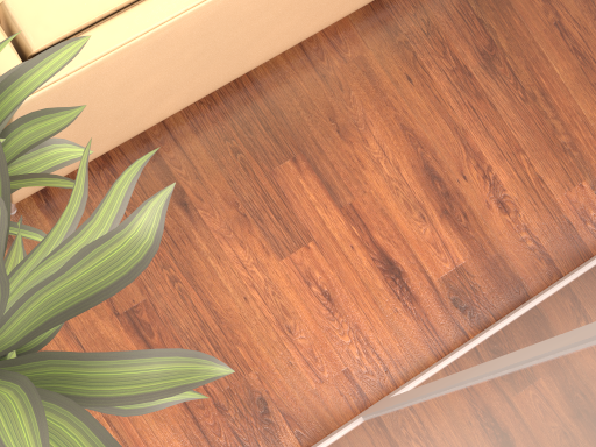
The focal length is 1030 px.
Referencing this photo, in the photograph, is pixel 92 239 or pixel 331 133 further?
pixel 331 133

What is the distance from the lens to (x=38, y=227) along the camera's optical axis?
2.89 m

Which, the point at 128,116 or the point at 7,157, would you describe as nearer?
the point at 7,157

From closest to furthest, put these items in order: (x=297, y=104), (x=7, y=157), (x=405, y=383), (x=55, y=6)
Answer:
(x=7, y=157)
(x=55, y=6)
(x=405, y=383)
(x=297, y=104)

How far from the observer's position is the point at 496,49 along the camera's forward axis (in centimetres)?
345

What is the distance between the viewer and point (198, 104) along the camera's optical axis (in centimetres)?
313

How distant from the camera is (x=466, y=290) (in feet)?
10.5

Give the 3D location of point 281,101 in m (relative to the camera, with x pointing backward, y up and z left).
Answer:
(-3.20, 0.36, 0.05)

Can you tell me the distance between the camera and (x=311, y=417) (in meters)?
2.94

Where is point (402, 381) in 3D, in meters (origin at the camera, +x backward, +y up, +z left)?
(-3.05, -0.46, -0.31)

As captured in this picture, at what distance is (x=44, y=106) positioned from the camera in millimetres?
2237

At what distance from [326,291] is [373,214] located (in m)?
0.29

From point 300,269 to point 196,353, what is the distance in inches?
78.2

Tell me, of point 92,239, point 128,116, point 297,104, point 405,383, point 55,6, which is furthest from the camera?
point 297,104

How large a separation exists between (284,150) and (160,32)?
0.92 m

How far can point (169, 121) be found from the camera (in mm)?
3092

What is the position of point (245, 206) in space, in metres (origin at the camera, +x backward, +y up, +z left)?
(-3.08, 0.05, 0.16)

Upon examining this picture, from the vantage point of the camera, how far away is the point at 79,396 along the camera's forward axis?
3.53ft

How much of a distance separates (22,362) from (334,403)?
1.96 m

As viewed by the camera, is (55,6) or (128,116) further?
(128,116)

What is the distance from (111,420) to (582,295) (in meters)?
1.27

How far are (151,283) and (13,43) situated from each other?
2.87 feet

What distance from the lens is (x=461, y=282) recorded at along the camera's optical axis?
3191 millimetres
